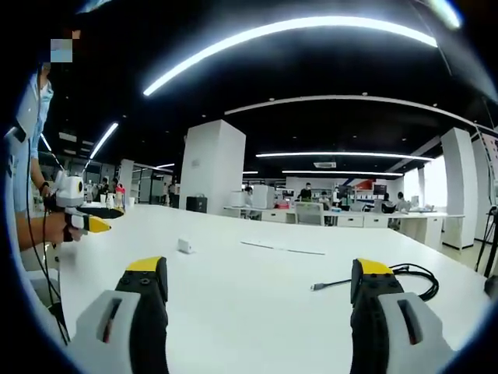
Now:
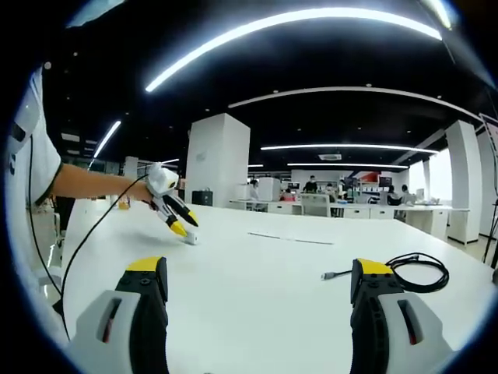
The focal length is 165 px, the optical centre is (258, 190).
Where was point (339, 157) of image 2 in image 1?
[334, 164]
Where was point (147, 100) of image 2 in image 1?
[145, 104]
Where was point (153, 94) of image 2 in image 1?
[152, 97]
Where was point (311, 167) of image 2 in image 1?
[306, 175]
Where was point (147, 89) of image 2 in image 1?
[146, 91]
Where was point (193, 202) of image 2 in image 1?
[187, 208]
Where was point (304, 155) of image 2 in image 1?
[299, 163]
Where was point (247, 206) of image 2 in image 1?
[241, 213]
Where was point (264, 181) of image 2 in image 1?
[258, 189]
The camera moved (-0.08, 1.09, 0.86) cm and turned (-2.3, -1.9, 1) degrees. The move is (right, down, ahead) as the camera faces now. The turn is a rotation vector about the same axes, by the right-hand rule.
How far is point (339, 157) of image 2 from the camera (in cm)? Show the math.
Match in image 1: (334, 164)
Lens distortion: too large to triangulate
Estimated depth ≈ 479.0 cm
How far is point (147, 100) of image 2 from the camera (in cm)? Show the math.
Match in image 1: (145, 104)
Lens distortion: too large to triangulate
Estimated depth ≈ 254.0 cm
